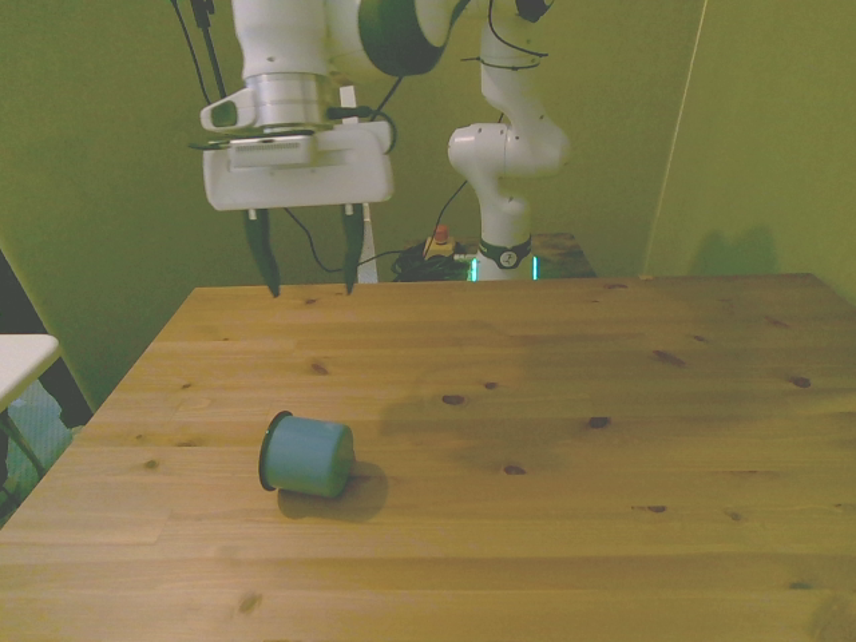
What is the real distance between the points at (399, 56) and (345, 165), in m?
0.117
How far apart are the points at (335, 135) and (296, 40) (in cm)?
9.1
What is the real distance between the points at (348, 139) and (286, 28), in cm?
11.1
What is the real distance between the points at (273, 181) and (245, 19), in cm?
14.9
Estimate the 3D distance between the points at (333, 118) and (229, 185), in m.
0.133
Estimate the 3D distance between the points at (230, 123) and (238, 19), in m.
0.095
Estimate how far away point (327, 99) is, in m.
0.532
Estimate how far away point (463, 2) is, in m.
0.580
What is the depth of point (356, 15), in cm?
51.4
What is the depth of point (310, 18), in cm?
50.0
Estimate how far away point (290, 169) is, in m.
0.547
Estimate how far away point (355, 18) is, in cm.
51.6
